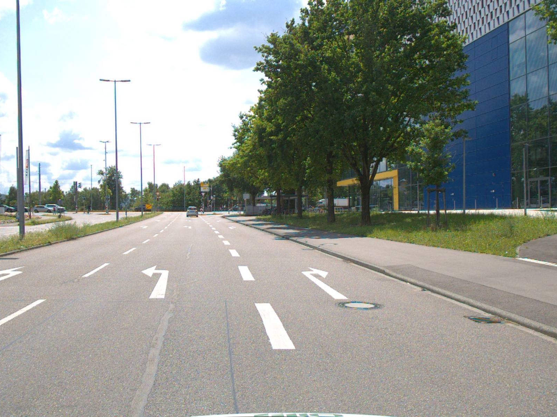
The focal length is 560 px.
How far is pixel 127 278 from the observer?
40.2ft

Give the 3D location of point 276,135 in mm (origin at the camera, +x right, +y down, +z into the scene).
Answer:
(-138, -5285, 42706)

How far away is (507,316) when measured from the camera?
8.23 metres

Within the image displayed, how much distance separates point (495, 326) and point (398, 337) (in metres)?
1.64

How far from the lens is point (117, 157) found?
49.2m

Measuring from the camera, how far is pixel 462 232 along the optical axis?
22.6 m

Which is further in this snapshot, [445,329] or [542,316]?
[542,316]

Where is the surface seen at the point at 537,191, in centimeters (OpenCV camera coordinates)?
(2031, -123, 4442)

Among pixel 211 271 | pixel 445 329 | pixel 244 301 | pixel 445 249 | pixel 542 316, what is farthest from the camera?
pixel 445 249

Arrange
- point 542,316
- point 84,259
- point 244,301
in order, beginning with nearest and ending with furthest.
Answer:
point 542,316 → point 244,301 → point 84,259

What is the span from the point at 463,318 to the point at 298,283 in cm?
436

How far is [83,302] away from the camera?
29.6ft

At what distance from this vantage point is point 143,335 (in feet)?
21.8

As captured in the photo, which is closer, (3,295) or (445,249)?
(3,295)

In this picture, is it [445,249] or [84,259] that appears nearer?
[84,259]

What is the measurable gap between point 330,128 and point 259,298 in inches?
900

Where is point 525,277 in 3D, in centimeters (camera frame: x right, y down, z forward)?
(493, 132, 1133)

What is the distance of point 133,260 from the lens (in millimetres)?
16181

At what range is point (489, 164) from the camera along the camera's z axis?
5078cm

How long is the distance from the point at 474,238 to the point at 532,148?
48.8 meters

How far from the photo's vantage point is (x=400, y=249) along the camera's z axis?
18.8 metres

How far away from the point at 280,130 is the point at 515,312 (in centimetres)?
3666

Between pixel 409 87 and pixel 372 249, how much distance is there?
63.2 ft
